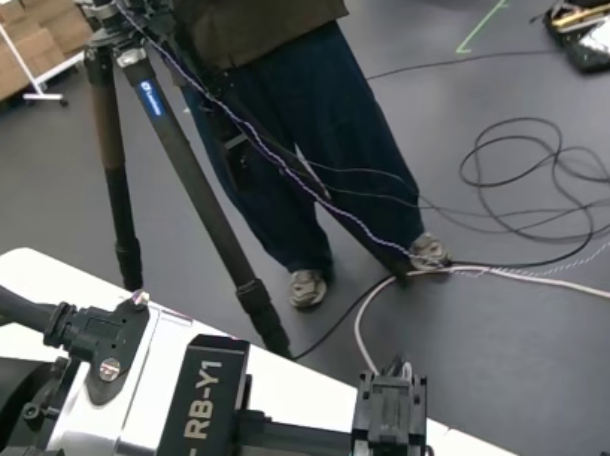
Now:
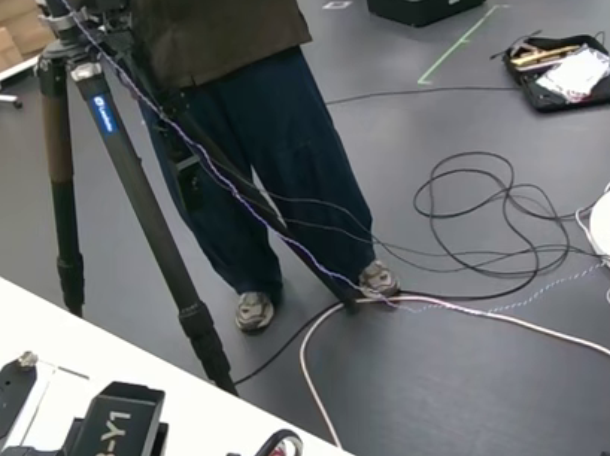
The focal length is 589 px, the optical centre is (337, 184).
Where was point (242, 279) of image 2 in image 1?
[293, 257]
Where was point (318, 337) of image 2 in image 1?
[372, 311]
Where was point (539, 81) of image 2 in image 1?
[582, 41]
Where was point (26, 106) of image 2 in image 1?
[71, 104]
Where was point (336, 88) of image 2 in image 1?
[373, 63]
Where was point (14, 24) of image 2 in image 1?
[54, 24]
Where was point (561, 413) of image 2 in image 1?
out of view
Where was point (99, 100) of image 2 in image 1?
[146, 85]
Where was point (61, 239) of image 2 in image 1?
[118, 225]
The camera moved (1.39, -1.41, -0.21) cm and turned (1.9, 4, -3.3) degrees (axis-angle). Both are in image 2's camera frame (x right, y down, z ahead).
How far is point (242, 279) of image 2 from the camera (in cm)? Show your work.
In image 1: (293, 257)
Lens distortion: small
Without the rotation = (293, 257) rotated by (-1.9, -4, 3.3) degrees = (246, 274)
Parallax in y = 274 − 279 = -5 px, too small to triangulate
Depth by eye ≈ 172.6 cm
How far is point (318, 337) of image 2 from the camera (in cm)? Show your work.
In image 1: (372, 311)
Lens distortion: small
Without the rotation = (372, 311) rotated by (-1.9, -4, 3.3) degrees = (323, 332)
Parallax in x = 323 − 318 = 5 px, too small to triangulate
Depth by eye ≈ 159.6 cm
